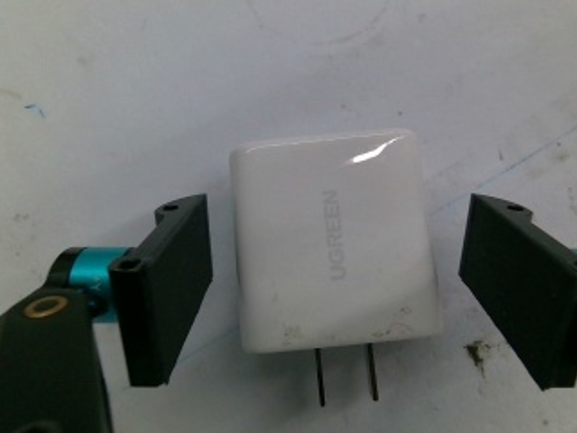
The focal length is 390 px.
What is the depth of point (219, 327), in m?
0.112
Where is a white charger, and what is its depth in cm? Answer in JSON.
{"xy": [334, 251], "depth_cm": 9.2}
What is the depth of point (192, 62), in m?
0.125
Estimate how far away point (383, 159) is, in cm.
9.5
